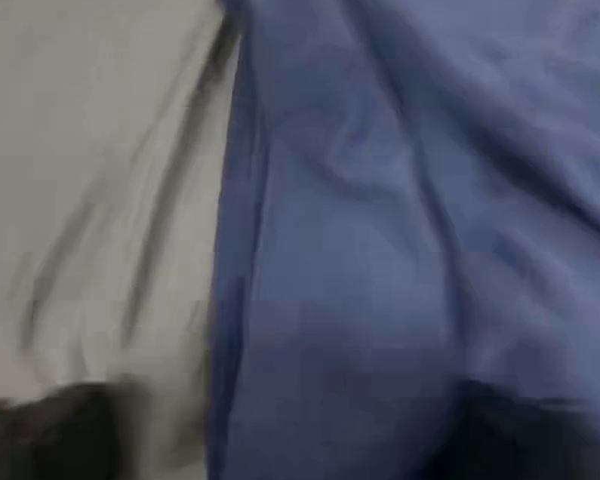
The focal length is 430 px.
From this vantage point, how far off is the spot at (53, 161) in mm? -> 116
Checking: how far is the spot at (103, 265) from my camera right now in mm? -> 107
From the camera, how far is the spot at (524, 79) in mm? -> 140
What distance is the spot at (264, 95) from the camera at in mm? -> 128
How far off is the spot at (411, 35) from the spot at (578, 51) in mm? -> 79
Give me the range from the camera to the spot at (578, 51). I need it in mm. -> 155
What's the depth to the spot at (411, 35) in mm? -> 170
